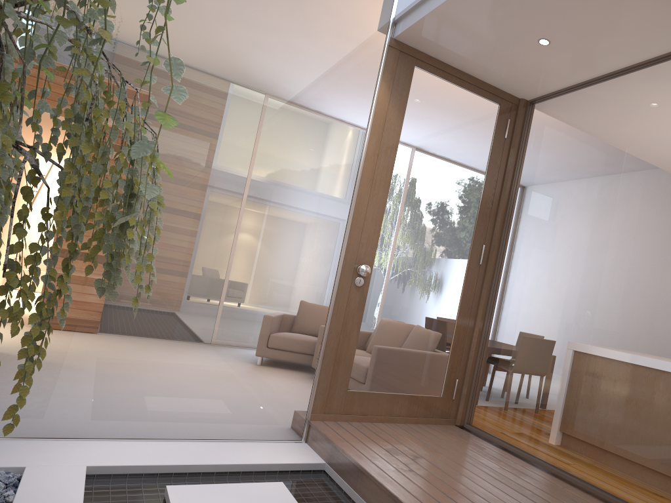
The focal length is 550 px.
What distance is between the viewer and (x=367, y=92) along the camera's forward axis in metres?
3.63

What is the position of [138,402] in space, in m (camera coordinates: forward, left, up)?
(3.24, 0.98, -0.80)

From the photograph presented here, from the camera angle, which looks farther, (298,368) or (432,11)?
(298,368)

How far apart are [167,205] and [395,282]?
1386 mm

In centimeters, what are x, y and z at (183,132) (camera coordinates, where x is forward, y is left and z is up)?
(330, 77, 62)

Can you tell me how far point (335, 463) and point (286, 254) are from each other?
4.08 feet

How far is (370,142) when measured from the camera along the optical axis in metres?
3.63

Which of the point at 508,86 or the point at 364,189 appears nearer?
the point at 364,189

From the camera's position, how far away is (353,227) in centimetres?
360

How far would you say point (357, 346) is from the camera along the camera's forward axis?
3.63m

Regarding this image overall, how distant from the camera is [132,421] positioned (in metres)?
3.23

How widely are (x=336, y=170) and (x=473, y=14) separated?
120cm

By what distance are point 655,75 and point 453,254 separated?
1.72 metres

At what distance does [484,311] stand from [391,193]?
43.2 inches

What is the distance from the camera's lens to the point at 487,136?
3.93m

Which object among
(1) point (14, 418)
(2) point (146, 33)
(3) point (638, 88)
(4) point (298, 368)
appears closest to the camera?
(1) point (14, 418)

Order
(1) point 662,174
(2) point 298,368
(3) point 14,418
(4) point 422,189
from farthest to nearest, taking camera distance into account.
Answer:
(4) point 422,189, (2) point 298,368, (1) point 662,174, (3) point 14,418

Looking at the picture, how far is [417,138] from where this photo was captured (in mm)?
3749

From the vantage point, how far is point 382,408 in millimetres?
3681

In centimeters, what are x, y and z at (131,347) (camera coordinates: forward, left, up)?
(323, 101, -51)

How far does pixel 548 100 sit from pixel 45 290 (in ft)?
11.2

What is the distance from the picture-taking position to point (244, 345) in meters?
3.41
